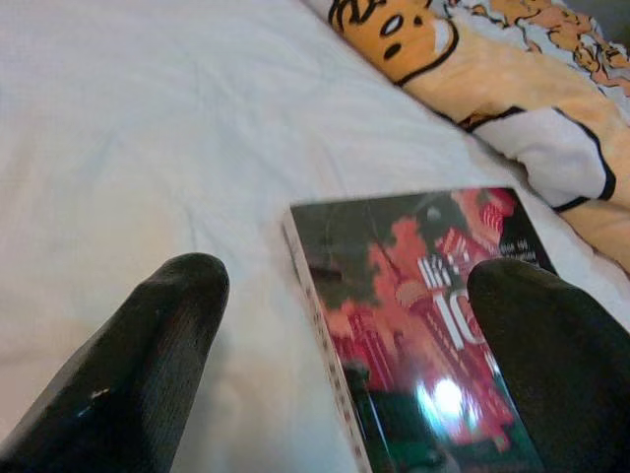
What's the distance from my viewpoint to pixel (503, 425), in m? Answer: Pixel (503, 425) sits 0.157 meters from the camera.
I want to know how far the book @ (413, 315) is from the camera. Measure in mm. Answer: The estimated depth of the book @ (413, 315) from the camera is 167 millimeters.
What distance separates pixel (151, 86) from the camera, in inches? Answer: From the viewpoint of this photo, pixel (151, 86) is 8.3 inches away.
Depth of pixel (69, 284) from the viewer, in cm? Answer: Measured from the camera, pixel (69, 284) is 13.9 centimeters away.
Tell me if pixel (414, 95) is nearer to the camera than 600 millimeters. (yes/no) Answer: yes
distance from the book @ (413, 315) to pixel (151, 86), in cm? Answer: The book @ (413, 315) and pixel (151, 86) sit about 17.6 centimeters from each other.
